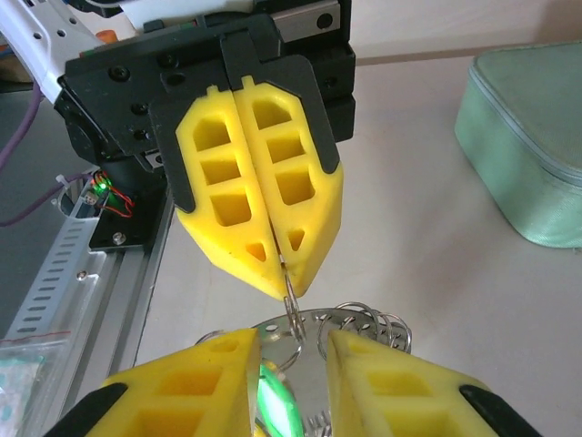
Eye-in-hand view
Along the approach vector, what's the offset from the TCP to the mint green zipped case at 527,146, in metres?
Approx. 0.240 m.
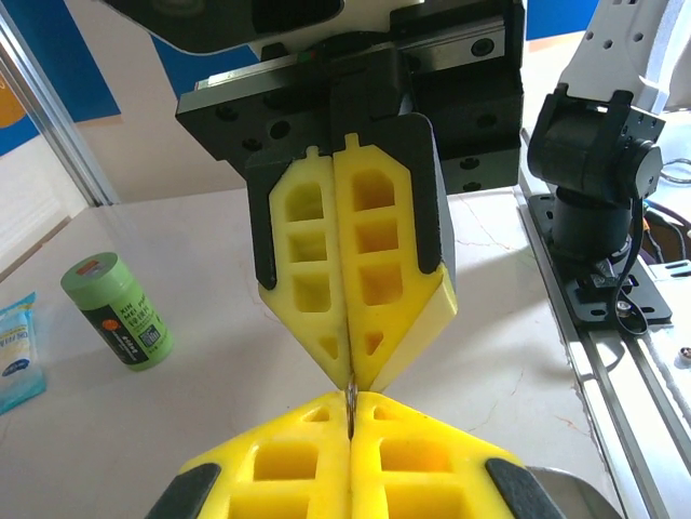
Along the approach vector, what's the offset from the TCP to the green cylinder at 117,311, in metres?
Approx. 0.236 m.
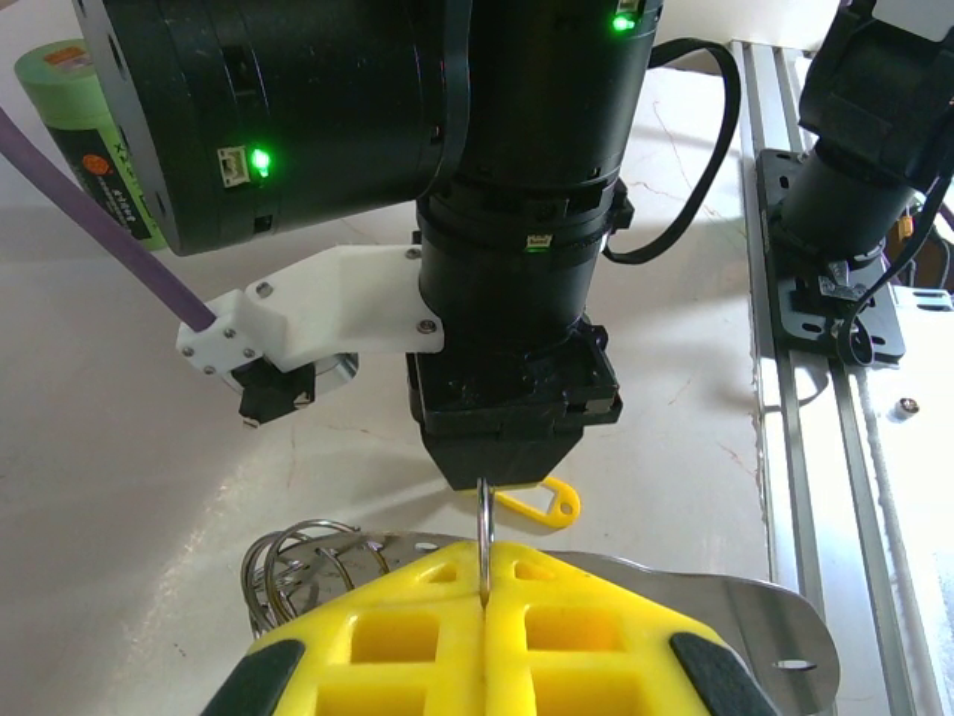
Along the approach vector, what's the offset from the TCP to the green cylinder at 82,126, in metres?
Approx. 0.249 m.
